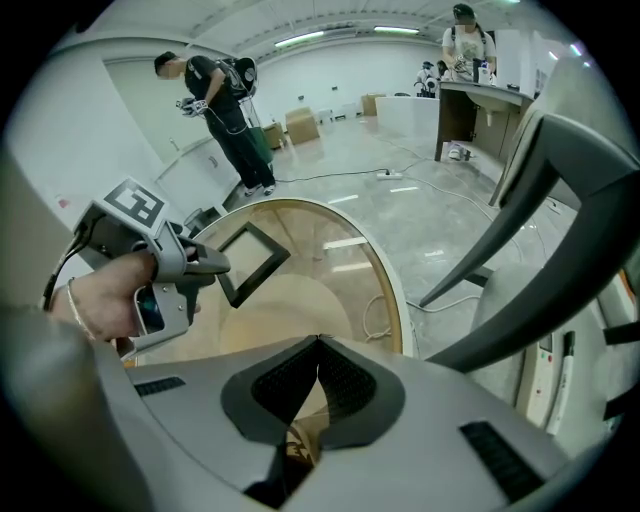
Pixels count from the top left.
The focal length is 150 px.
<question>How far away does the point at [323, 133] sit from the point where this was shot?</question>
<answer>approx. 2.72 metres</answer>
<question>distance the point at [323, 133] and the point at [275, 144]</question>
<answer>approx. 1.07 metres</answer>
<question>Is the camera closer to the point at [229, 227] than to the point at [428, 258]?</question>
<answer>yes</answer>
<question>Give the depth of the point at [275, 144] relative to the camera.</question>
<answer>approx. 2.61 metres</answer>
